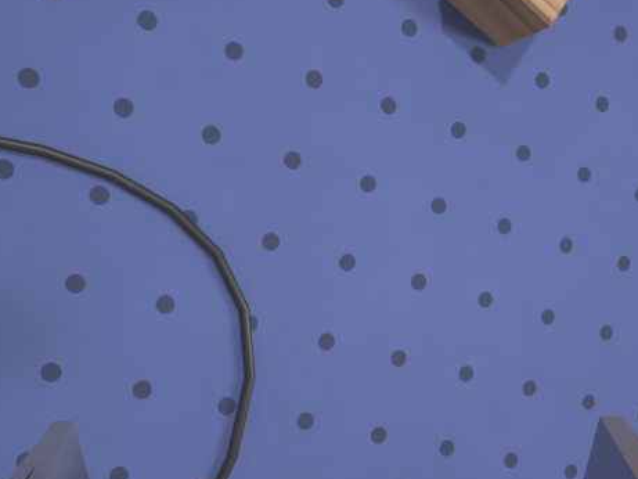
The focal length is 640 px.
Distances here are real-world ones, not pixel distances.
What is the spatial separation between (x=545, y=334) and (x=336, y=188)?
0.291 feet

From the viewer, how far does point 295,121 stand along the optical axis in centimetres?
18.9

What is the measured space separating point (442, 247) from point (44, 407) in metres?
0.126

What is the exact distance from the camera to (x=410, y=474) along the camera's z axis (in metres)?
0.206

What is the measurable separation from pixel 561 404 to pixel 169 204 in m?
0.148

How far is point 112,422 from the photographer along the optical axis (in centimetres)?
17.7

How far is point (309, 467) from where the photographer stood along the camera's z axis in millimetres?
195

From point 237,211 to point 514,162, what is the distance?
0.304 feet

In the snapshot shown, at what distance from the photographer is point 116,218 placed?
175mm

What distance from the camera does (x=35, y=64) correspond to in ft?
0.549

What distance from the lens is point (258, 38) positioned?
0.185m

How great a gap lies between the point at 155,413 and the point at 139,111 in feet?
0.277

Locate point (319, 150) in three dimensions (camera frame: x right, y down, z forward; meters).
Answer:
(0.000, -0.027, 0.192)

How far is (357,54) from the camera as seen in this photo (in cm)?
19.4

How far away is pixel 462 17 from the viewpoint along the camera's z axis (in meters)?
0.204

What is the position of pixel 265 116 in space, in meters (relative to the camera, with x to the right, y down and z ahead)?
(-0.016, -0.036, 0.187)

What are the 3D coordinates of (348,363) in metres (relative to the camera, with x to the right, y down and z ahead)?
(0.009, 0.038, 0.198)
